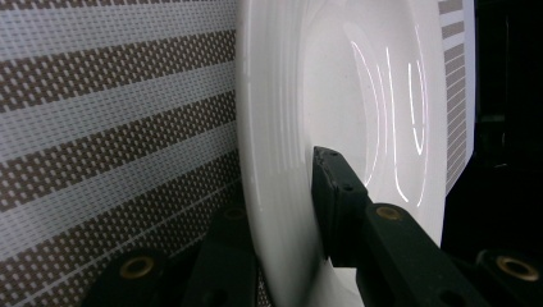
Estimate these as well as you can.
What's the distance to the plate at (x=332, y=96) from the camera position (centimetres)? 13.8 centimetres.
Along the viewing direction, how far away is the surface at (x=224, y=63) (centimetres)? 10.7 centimetres.
Give the depth of the surface at (x=26, y=215) relative to the camera. Measure in centimetres. 6.9 centimetres.
Need the closer of the surface at (x=208, y=166) and the surface at (x=313, y=261) to the camera. The surface at (x=313, y=261).
Compare the depth of the surface at (x=470, y=51) and the surface at (x=273, y=142); which is closer to the camera? The surface at (x=273, y=142).
What's the range from the camera to the surface at (x=77, y=237) (centimetres)? 7.7 centimetres.
